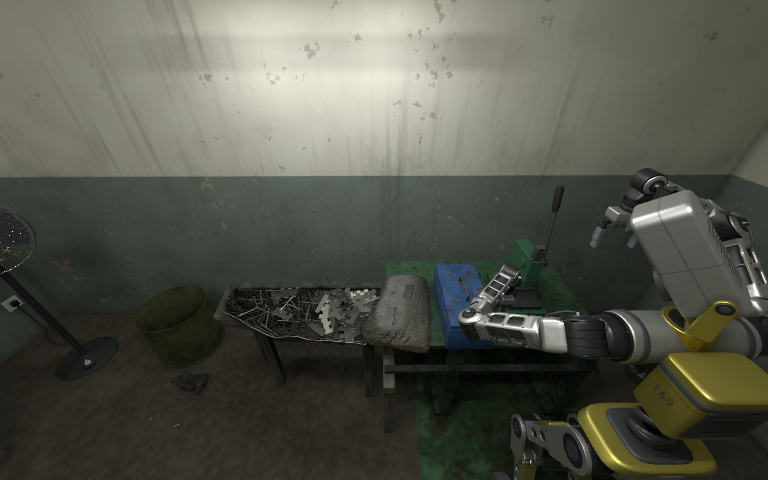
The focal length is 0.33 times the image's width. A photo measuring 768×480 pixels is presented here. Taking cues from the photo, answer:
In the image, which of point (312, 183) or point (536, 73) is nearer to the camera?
point (536, 73)

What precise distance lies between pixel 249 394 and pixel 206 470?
380 millimetres

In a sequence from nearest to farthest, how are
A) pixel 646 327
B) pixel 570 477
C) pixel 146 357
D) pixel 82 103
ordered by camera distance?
pixel 646 327 < pixel 570 477 < pixel 82 103 < pixel 146 357

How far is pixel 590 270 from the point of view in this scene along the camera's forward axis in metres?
2.00

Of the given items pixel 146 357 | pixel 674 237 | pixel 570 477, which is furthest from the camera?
pixel 146 357

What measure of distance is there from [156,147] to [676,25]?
2.58 metres

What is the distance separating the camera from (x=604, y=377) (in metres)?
1.79

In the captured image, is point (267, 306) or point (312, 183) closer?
point (267, 306)

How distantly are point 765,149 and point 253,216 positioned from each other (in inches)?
112.78

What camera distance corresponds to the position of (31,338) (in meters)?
2.04

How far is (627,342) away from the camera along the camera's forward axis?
0.63m

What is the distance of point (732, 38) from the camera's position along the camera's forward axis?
124.2 centimetres

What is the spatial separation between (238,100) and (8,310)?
226.4cm

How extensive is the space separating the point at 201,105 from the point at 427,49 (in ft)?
3.73

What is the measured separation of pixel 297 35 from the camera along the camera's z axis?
1.23 m

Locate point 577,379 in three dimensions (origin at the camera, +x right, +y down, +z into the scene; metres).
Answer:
(0.964, 0.695, 1.381)

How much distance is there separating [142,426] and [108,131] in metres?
1.63

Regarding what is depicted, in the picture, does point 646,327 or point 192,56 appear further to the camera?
point 192,56

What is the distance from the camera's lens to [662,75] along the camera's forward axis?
1.32m

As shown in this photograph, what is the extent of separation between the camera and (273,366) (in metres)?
1.64

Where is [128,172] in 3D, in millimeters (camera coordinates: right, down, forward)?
(-1462, -386, 1586)

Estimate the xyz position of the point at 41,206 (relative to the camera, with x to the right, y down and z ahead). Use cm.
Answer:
(-211.0, -20.6, 170.7)

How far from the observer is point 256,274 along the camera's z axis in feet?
6.62
